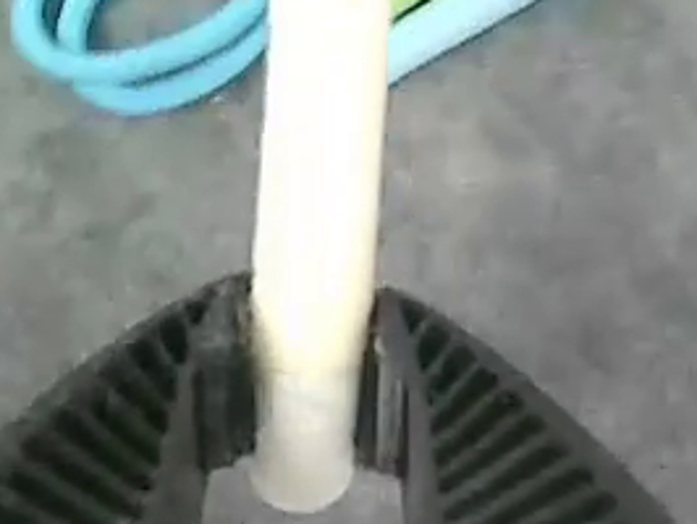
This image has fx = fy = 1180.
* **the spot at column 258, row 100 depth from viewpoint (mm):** 238
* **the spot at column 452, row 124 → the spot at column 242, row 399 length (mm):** 134
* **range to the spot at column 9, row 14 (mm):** 226
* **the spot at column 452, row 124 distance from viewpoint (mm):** 246
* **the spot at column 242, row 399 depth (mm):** 124
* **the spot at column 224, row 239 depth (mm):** 240
